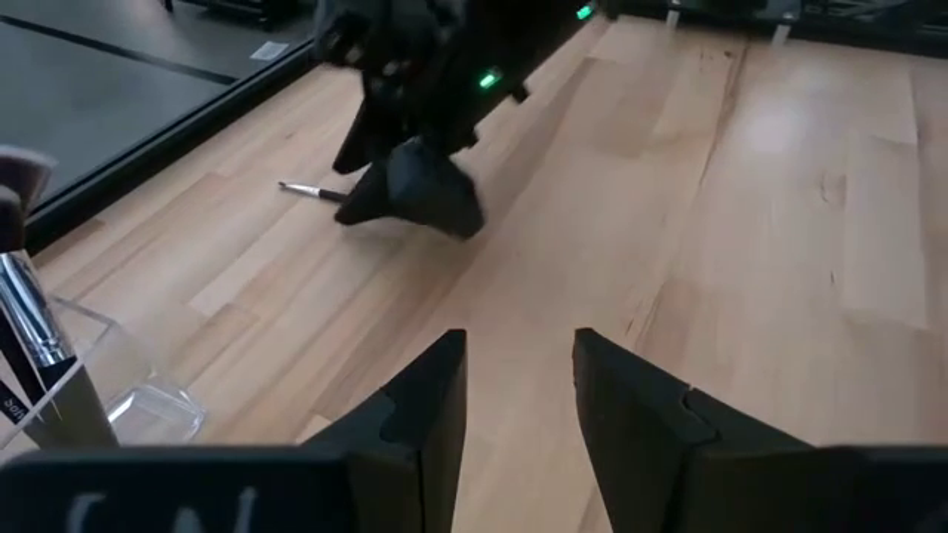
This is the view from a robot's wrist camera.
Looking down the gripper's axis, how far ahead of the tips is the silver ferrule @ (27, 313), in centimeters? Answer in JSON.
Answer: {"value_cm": 7.0}
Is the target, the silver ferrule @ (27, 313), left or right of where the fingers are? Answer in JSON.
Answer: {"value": "left"}
